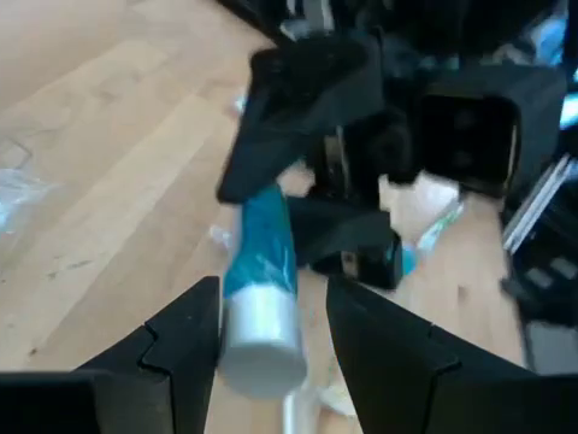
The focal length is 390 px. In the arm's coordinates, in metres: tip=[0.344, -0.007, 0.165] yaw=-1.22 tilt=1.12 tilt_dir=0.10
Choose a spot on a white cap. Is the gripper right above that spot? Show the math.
White cap: at (260, 328)
Spot straight below the gripper: (271, 289)
Gap right in the image ≈ -0.007 m
Gap up in the image ≈ -0.016 m
Image right, in the arm's axes = (cos(yaw), sin(yaw)) = (cos(-1.22), sin(-1.22)) = (0.344, -0.939)
Image up, in the arm's axes = (-sin(yaw), cos(yaw)) = (0.939, 0.344)
Move = gap right · image right + gap up · image up = -0.007 · (0.344, -0.939) + (-0.016) · (0.939, 0.344) = (-0.017, 0.001) m
Goal = tip + move = (0.344, -0.007) + (-0.017, 0.001) = (0.327, -0.006) m
Length of the move = √((-0.017)² + 0.001²) = 0.017 m
Lined up (within 0.02 m)? 0.017 < 0.02, so yes
